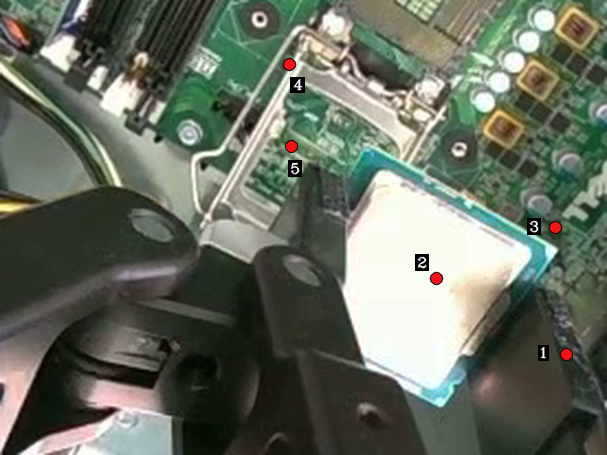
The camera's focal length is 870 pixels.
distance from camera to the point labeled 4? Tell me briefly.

About 11.1 inches.

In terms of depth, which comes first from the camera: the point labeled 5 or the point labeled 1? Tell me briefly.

The point labeled 1 is nearer the lens.

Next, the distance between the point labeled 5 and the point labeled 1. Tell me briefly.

6.8 inches

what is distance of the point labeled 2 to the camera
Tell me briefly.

The point labeled 2 sits about 6.0 inches away.

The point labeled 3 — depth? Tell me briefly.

11.6 inches from the camera.

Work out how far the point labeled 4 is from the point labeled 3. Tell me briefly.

Looks like 4.1 inches.

